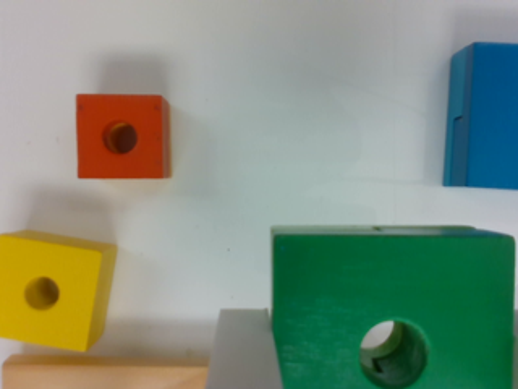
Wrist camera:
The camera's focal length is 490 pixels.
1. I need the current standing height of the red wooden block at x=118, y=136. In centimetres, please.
I'd say 2.9 cm.
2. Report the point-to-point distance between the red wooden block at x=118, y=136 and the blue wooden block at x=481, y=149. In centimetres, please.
Close to 18.1 cm.
